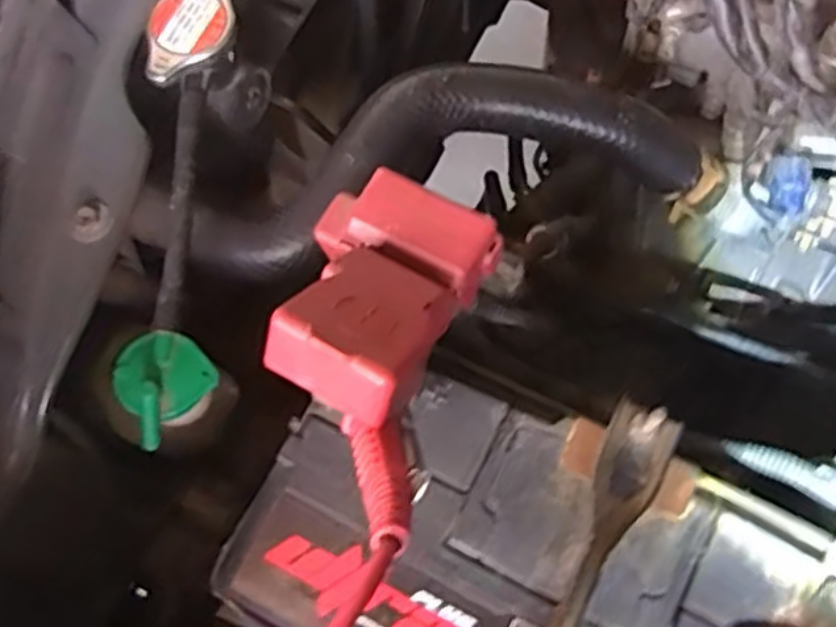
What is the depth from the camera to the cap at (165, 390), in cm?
36.9
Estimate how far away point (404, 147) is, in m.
0.421
